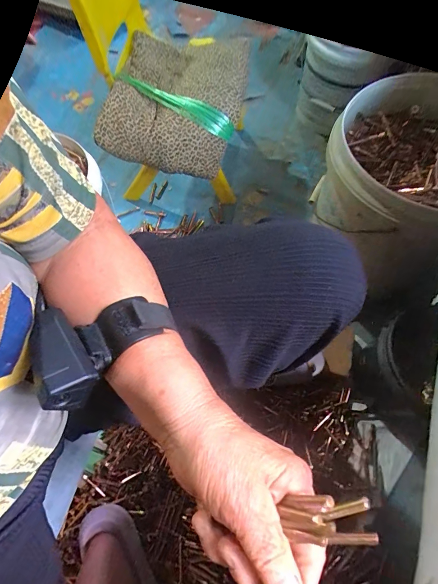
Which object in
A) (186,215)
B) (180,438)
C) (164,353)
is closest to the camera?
(180,438)

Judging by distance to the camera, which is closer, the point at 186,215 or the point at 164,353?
the point at 164,353

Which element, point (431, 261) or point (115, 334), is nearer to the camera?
point (115, 334)

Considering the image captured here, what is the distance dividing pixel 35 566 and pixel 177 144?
25.90 inches

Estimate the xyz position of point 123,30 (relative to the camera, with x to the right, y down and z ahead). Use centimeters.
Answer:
(-21.6, -59.3, 70.7)

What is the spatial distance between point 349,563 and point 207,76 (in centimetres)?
97.5

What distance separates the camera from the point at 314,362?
629 mm

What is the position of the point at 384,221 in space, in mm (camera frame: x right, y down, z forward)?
(258, -109, 486)

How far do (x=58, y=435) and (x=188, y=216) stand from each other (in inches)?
26.20

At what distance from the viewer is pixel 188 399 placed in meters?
0.194

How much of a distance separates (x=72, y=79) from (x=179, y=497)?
4.291 ft

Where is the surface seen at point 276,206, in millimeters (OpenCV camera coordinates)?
(168, -248, 904)

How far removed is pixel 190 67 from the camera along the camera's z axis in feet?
2.298

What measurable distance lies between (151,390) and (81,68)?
4.173ft

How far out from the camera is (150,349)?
21.3cm

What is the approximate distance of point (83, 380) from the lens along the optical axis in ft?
0.638

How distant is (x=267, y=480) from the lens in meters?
0.168

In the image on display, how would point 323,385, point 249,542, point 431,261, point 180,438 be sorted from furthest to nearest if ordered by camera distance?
point 323,385, point 431,261, point 180,438, point 249,542

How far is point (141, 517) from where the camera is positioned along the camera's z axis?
548 mm

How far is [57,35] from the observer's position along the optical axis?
1.068m

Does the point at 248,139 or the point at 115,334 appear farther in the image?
the point at 248,139

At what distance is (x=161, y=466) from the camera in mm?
578
